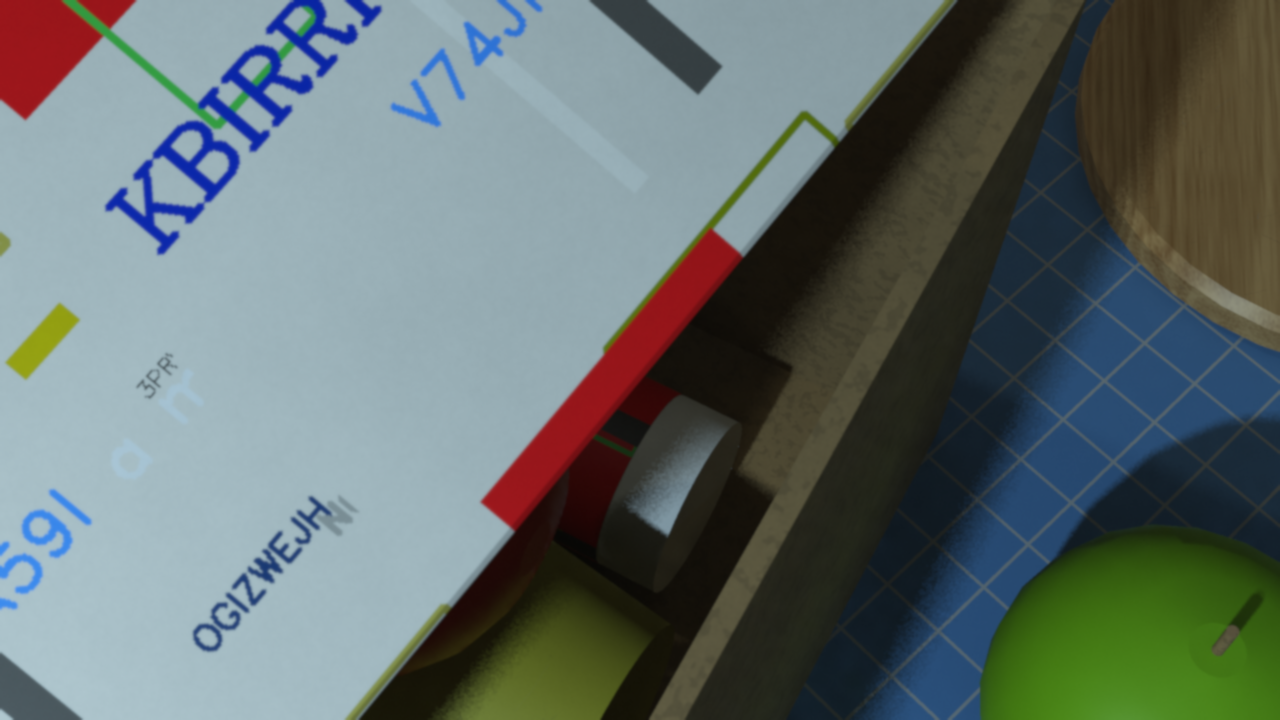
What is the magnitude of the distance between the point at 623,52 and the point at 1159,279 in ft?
0.959

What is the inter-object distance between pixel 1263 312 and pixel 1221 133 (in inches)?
2.22

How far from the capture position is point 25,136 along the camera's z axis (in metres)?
0.229

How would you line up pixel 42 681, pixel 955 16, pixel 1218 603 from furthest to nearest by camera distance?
pixel 1218 603 > pixel 955 16 > pixel 42 681

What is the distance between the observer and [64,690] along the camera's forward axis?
22.5cm

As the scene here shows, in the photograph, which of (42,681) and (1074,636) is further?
(1074,636)

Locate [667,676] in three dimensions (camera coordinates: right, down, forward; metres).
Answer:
(0.006, 0.074, 0.441)

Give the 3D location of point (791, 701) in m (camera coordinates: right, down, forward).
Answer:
(0.035, 0.078, 0.430)

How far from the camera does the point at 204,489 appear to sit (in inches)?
9.02

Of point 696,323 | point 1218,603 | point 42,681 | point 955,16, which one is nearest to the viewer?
point 42,681

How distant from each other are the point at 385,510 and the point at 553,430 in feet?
0.076

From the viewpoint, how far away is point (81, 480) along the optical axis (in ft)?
0.745

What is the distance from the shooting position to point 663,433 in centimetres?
42.3

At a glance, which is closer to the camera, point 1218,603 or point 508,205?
point 508,205

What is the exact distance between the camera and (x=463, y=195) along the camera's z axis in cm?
23.6

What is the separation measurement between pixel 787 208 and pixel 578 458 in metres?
0.074

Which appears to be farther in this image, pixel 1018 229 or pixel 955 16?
pixel 1018 229

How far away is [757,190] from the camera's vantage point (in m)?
0.242

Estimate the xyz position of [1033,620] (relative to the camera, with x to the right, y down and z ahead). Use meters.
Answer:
(0.082, 0.054, 0.392)

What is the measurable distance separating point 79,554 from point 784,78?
0.350 feet

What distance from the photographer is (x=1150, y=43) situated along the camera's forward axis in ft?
1.717

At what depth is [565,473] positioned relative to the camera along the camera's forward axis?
1.089 feet

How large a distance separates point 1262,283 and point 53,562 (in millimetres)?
350
